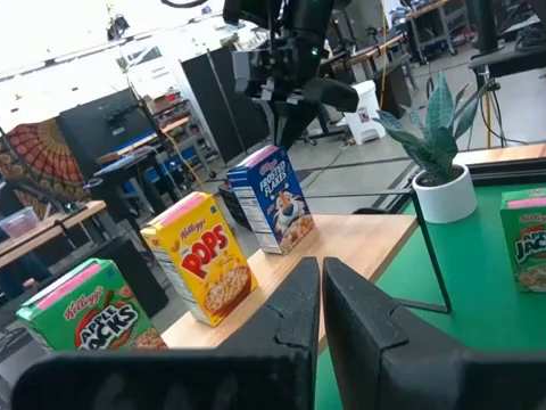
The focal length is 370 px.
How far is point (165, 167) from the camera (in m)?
3.71
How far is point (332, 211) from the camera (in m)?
3.12
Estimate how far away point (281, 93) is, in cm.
46.8
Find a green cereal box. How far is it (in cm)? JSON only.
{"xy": [539, 211], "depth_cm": 39.5}
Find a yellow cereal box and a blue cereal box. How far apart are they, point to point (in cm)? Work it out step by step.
Yellow cereal box: pixel (188, 235), depth ≈ 37.1 cm
Blue cereal box: pixel (266, 188), depth ≈ 45.0 cm
Offset across the image ≈ 9.1 cm
Depth offset = 45.0 - 37.1 = 7.9 cm
Straight-line distance = sqrt(offset across the image^2 + depth offset^2) = sqrt(9.1^2 + 7.9^2) = 12.1 cm
